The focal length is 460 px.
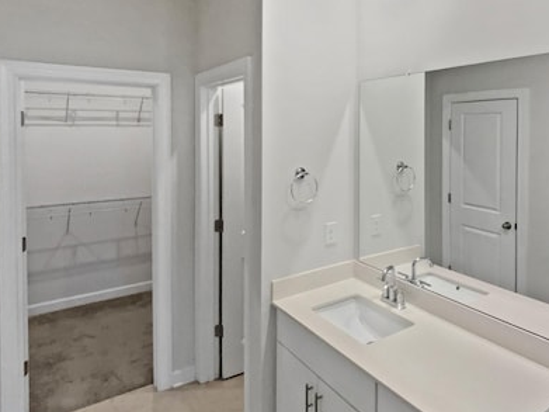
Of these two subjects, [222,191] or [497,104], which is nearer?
[497,104]

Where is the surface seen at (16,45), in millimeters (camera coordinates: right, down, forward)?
(-1342, -843, 2705)

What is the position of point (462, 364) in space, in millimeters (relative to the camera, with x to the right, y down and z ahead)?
(691, 584, 1581)

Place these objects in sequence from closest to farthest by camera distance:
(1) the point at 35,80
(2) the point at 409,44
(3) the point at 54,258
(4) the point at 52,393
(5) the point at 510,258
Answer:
(5) the point at 510,258
(2) the point at 409,44
(1) the point at 35,80
(4) the point at 52,393
(3) the point at 54,258

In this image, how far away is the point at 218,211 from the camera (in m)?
3.23

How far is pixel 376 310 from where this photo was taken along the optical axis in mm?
2199

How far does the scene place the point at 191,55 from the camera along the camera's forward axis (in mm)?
3144

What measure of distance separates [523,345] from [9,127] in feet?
8.92

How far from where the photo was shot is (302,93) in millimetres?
2372

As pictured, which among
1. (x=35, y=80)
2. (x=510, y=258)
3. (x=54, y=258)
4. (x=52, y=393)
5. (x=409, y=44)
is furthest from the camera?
(x=54, y=258)

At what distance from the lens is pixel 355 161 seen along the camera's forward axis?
8.41 ft

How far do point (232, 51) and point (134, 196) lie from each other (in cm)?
301

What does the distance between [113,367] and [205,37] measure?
2468 millimetres

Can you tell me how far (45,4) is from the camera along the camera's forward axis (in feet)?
9.09

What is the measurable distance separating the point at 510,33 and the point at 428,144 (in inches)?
23.6

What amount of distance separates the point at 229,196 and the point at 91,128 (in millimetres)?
2346

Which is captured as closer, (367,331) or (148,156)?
(367,331)

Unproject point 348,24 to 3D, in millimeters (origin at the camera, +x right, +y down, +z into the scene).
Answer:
(415, -986, 2504)

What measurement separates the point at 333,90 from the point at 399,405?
1638 mm

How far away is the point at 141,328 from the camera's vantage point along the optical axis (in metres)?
4.33

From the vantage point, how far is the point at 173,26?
10.1 ft

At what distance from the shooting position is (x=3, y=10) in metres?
2.67
